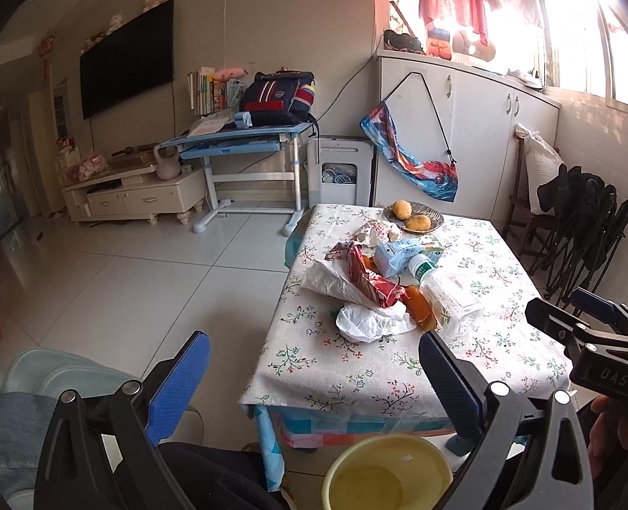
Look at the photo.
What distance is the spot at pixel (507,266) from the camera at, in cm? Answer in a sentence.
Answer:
Measured from the camera, the spot at pixel (507,266) is 45 centimeters away.
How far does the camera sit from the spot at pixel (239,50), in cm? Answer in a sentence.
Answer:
The range from the camera to the spot at pixel (239,50) is 121 centimeters.
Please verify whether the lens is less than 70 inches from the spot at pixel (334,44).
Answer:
Yes.
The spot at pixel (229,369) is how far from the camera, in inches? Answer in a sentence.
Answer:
Seen from the camera, the spot at pixel (229,369) lies at a depth of 29 inches.
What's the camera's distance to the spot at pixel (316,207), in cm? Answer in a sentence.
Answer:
Measured from the camera, the spot at pixel (316,207) is 68 centimeters away.
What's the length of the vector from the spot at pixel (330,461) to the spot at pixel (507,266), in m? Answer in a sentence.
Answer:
Measured point to point, the spot at pixel (330,461) and the spot at pixel (507,266) are 0.63 meters apart.
